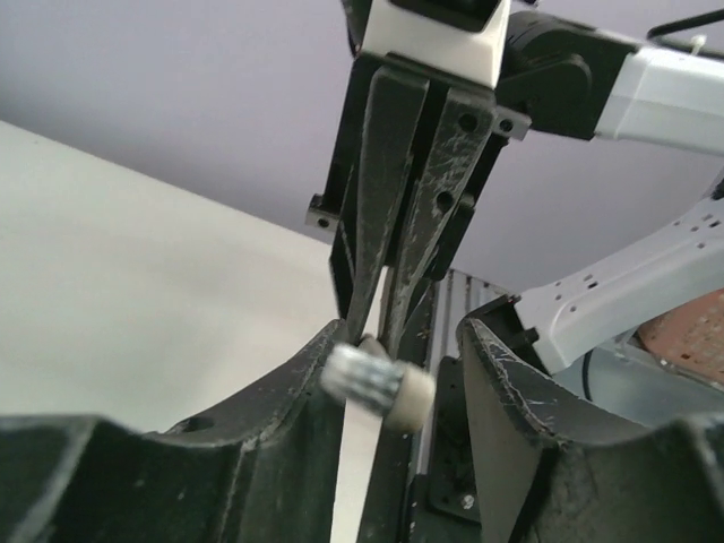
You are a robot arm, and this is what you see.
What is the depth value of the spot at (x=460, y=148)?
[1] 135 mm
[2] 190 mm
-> [2] 190 mm
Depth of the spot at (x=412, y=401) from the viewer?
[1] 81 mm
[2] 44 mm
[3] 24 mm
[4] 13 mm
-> [1] 81 mm
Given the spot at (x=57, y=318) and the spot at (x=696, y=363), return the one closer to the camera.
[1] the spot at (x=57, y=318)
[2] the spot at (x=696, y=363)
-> [1] the spot at (x=57, y=318)
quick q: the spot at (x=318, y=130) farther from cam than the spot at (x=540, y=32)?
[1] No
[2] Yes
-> [2] Yes
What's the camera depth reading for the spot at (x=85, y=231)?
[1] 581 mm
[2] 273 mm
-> [1] 581 mm
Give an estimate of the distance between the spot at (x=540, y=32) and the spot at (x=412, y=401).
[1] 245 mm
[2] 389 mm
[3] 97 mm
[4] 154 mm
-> [1] 245 mm
